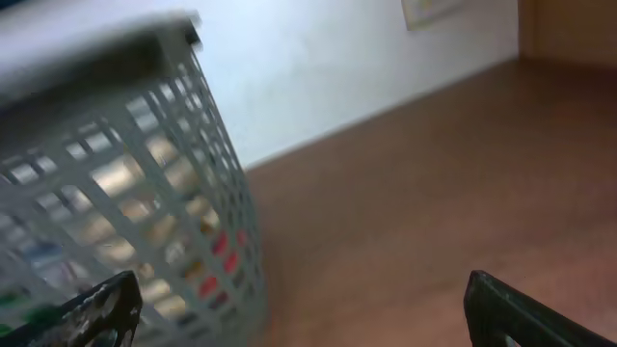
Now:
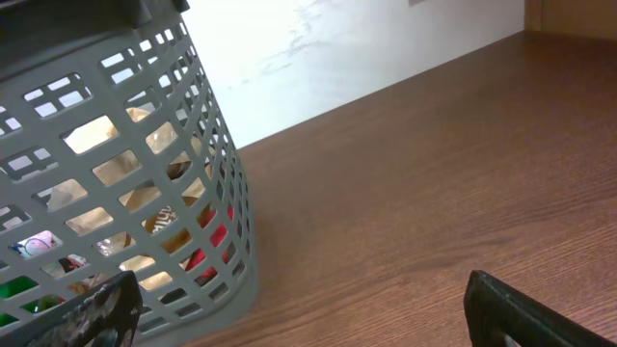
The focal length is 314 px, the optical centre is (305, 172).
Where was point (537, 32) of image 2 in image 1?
[531, 57]
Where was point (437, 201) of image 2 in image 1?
[436, 225]
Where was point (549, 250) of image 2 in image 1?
[544, 274]
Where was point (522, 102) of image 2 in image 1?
[514, 127]
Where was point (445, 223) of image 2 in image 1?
[445, 246]
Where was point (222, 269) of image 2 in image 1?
[233, 294]
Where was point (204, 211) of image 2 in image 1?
[217, 239]
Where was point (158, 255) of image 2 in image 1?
[173, 282]
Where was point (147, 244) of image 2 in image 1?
[164, 272]
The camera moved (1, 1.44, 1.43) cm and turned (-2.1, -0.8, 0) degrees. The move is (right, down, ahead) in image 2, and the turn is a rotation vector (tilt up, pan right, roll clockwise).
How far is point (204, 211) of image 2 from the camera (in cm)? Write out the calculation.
In image 1: (217, 239)
Lens distortion: small
With the camera's turn undone = (217, 239) rotated by (2.1, 0.8, 0) degrees = (222, 227)
Disparity in x = 222 - 204 = 18 px
Pixels from centre = 222 - 305 = -83 px
Depth = (focal length × move right - pixels from centre × move ahead) / disparity = (314 × 1 - (-83) × 1.43) / 18 = (314 - (-118.69)) / 18 = 432.69 / 18 = 24.0 cm
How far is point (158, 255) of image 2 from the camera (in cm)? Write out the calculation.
In image 1: (173, 282)
Lens distortion: small
With the camera's turn undone = (173, 282) rotated by (2.1, 0.8, 0) degrees = (180, 269)
Disparity in x = 180 - 158 = 22 px
Pixels from centre = 180 - 305 = -125 px
Depth = (focal length × move right - pixels from centre × move ahead) / disparity = (314 × 1 - (-125) × 1.43) / 22 = (314 - (-178.75)) / 22 = 492.75 / 22 = 22.4 cm
